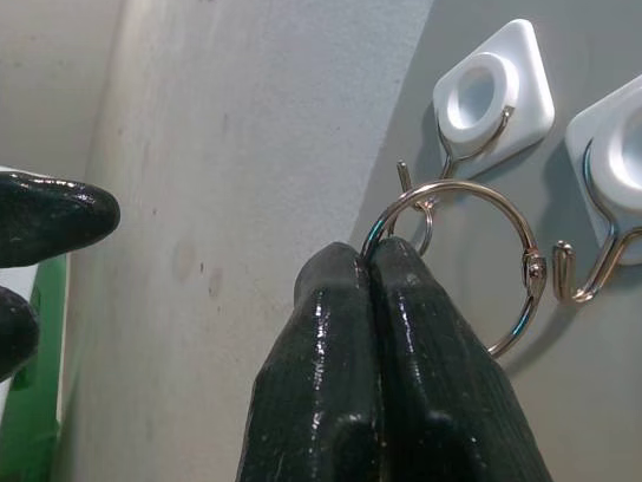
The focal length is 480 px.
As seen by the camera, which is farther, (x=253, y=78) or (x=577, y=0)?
(x=253, y=78)

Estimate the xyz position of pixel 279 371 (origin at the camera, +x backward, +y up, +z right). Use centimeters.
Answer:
(-6.2, -1.7, -0.5)

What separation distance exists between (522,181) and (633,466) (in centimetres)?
7.7

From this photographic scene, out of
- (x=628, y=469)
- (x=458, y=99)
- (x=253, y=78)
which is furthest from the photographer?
(x=253, y=78)

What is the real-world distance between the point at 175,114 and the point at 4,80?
666mm

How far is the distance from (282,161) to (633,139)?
0.19 meters

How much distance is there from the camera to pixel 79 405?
927mm

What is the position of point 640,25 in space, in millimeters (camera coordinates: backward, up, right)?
(-117, 54, 80)

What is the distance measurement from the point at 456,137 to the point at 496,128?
14 mm

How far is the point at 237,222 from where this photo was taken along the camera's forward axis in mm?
316

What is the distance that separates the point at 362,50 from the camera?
0.699 feet

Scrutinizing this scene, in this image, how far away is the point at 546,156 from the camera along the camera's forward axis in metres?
0.13

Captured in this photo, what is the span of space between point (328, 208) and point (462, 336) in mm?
160

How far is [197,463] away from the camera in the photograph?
32.1 cm

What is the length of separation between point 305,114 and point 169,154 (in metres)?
0.30

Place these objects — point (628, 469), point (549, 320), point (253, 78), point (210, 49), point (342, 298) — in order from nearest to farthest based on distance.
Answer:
point (342, 298), point (628, 469), point (549, 320), point (253, 78), point (210, 49)

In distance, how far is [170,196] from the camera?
1.583ft

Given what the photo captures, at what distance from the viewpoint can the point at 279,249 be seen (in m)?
0.26

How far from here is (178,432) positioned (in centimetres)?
36.2

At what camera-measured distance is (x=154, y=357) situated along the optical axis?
1.497 ft

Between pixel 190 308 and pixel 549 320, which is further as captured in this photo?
pixel 190 308

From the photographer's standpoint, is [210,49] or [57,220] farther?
[210,49]

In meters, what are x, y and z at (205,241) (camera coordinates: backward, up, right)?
(-0.370, 0.000, -0.089)
